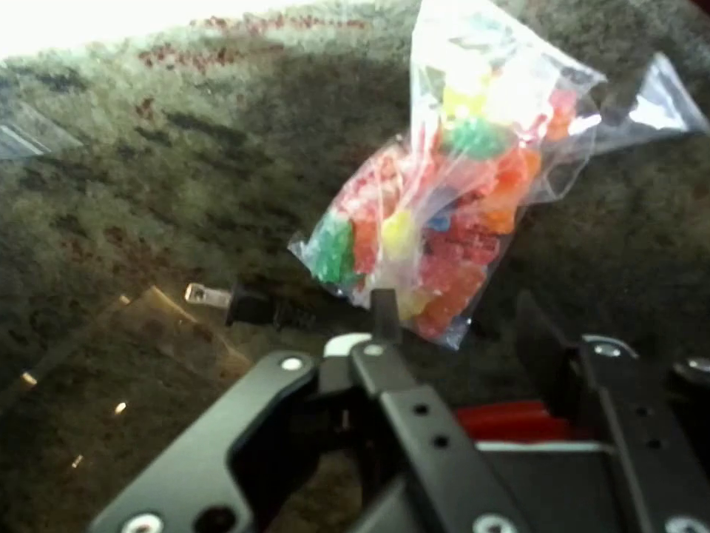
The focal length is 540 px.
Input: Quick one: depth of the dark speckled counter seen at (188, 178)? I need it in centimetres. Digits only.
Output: 23
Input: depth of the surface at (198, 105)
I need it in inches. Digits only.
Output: 9
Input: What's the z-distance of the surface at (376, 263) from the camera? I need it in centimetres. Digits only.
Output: 20
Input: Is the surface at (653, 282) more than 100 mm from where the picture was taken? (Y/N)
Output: Y
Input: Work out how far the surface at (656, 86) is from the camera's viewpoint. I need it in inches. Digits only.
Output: 8
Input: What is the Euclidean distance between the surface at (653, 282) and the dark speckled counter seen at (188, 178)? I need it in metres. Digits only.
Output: 0.20
